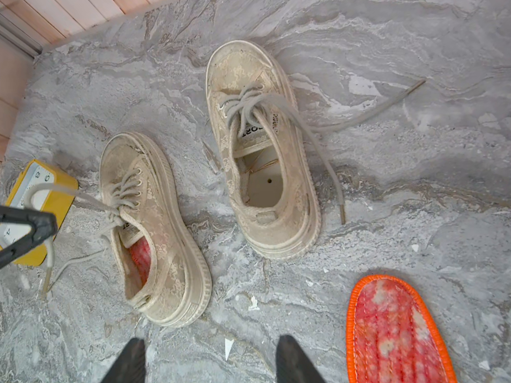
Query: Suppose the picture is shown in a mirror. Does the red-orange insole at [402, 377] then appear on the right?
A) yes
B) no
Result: B)
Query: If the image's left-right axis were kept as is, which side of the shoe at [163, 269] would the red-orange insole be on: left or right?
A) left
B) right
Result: B)
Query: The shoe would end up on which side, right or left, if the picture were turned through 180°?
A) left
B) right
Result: B)
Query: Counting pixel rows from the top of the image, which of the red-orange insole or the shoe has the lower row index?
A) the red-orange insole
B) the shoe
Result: B)
